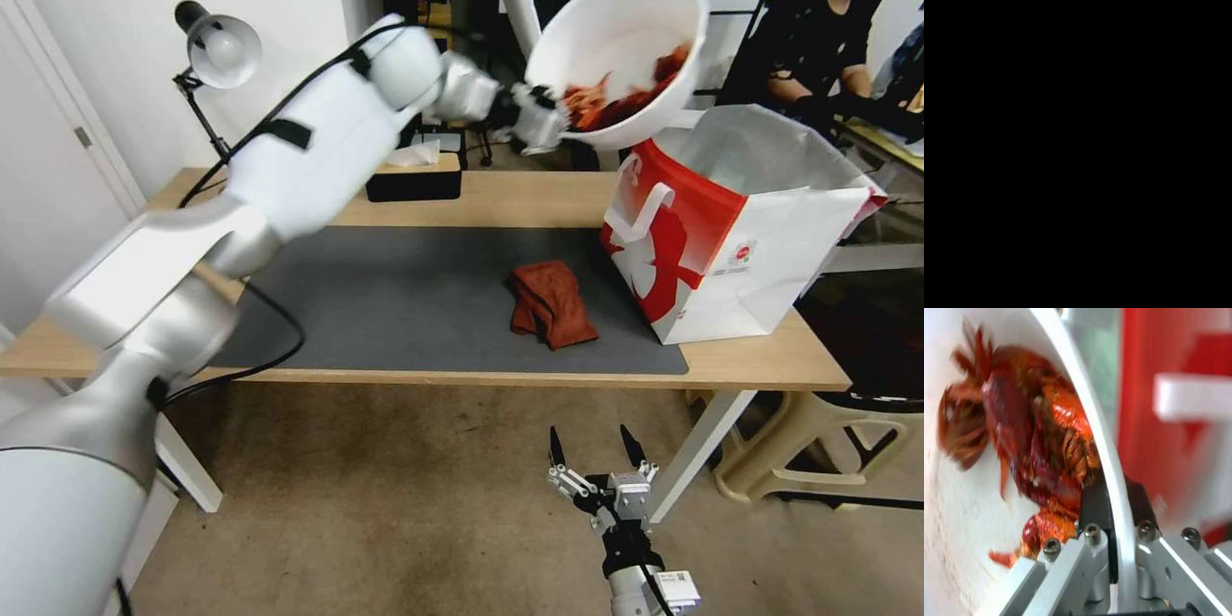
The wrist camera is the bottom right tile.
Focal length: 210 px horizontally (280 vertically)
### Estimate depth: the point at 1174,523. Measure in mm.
309mm.

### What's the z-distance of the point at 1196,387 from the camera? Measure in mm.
Depth: 212mm.

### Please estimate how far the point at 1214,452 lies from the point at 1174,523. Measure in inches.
Roughly 3.8in in a straight line.

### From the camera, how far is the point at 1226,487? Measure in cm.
31.2cm from the camera.

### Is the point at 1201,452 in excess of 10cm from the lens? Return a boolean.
True

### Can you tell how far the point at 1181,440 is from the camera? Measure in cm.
The camera is 24.1cm from the point at 1181,440.

